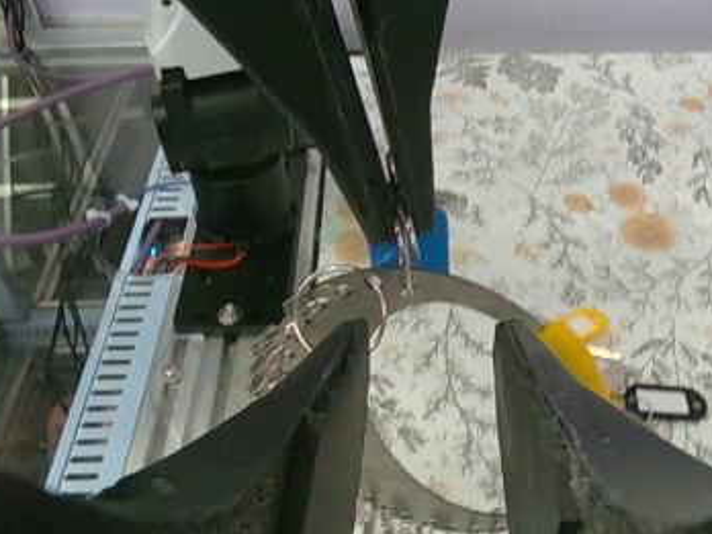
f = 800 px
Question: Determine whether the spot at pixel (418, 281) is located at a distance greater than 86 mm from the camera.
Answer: Yes

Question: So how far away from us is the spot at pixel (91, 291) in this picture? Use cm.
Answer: 54.8

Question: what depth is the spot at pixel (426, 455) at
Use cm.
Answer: 44.1

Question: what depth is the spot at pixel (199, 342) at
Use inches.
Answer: 20.0

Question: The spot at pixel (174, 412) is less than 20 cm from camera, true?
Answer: No

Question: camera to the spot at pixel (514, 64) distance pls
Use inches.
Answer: 28.0

